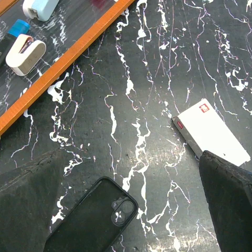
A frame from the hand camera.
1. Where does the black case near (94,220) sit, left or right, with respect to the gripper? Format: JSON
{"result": "left"}
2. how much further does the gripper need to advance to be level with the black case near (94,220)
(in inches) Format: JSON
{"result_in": 1}
